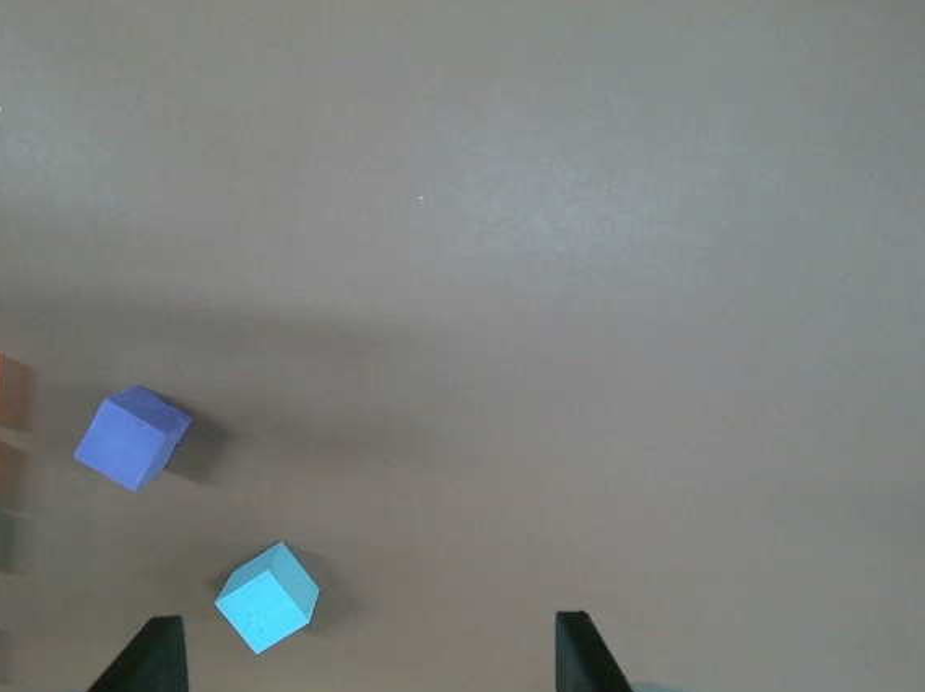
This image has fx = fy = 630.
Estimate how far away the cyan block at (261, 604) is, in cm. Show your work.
Real span: about 7.6 cm
Edge pixels: (233, 626), (304, 572)
Span in the image = sqrt((304 - 233)^2 + (626 - 572)^2) = 89 px
Distance from the camera = focal length * real span / span in the image = 630 * 7.6 / 89 = 53.8 cm
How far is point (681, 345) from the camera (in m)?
0.536
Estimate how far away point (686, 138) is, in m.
0.501
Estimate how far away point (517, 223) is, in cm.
52.1
